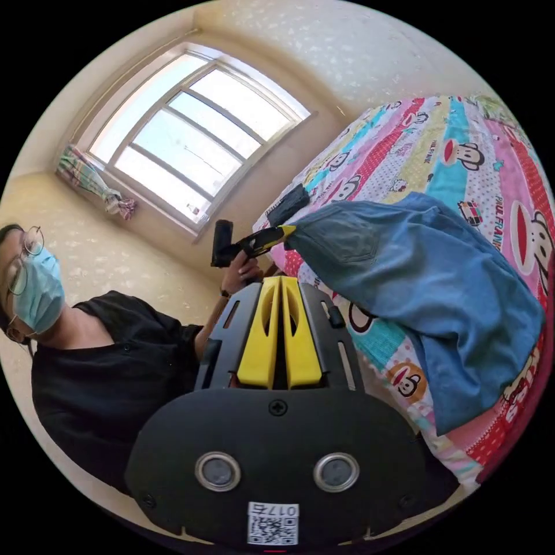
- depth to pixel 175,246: 4.4 ft
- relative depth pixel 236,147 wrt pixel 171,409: 3.9 ft
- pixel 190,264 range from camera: 4.8 ft
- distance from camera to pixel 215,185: 4.5 ft
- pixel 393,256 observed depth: 0.8 ft
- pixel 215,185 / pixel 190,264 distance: 2.7 ft
